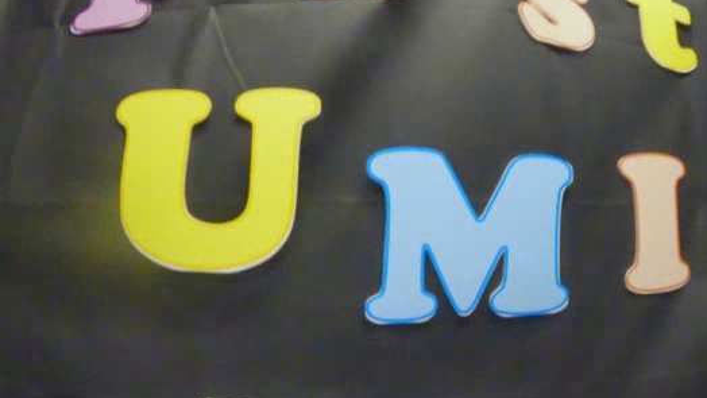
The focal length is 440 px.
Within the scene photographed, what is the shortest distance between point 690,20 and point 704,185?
507 mm

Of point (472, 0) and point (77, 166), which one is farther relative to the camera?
point (472, 0)

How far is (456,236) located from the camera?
672mm

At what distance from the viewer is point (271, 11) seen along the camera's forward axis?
699 mm

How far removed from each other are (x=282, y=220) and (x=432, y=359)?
349 mm

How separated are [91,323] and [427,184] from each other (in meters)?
0.619

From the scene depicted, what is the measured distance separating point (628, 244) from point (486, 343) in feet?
1.130

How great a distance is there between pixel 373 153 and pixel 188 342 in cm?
45.3

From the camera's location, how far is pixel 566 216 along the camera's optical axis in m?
0.686

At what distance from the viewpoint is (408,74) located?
0.699m

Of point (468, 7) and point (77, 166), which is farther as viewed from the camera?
point (468, 7)

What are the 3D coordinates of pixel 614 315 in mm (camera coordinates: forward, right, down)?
(656, 474, 238)

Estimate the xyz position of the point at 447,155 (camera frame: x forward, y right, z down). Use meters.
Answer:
(0.689, 0.152, -0.082)

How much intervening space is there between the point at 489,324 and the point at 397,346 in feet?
0.519

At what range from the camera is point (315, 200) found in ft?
2.208

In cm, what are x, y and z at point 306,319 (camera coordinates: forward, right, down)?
(64.3, -7.6, 21.0)

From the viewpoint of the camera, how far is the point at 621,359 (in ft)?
2.089

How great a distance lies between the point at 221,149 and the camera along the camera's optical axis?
674 millimetres

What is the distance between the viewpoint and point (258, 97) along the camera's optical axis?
2.231ft

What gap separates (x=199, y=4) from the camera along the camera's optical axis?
69.2cm
